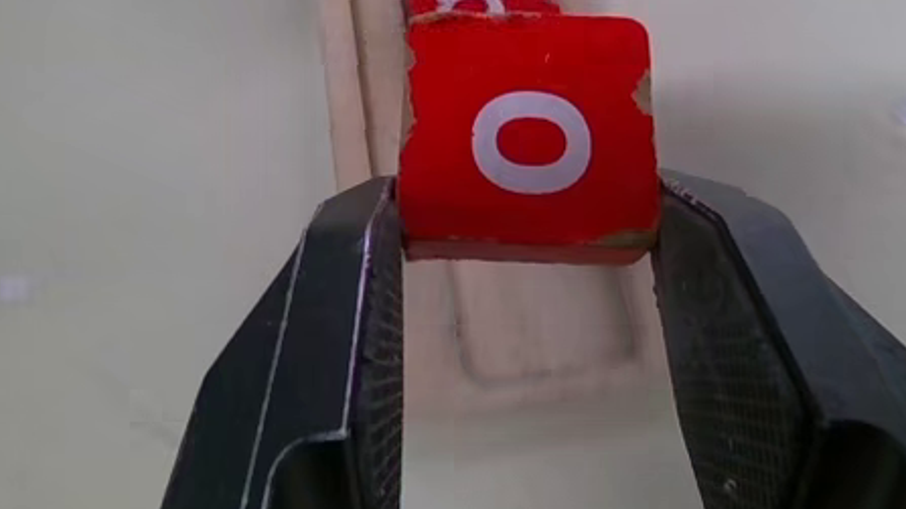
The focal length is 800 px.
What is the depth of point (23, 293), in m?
0.152
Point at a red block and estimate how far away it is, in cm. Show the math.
Position in the image: (527, 153)
Opposite edges: (405, 135), (652, 141)
Span in pixels = sqrt((652 - 405)^2 + (141 - 135)^2) = 247 px
Physical span ≈ 2.9 cm
Distance = focal length * physical span / span in pixels = 800 * 2.9 / 247 = 9.4 cm
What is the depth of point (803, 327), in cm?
6.4
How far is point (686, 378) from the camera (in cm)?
8.5
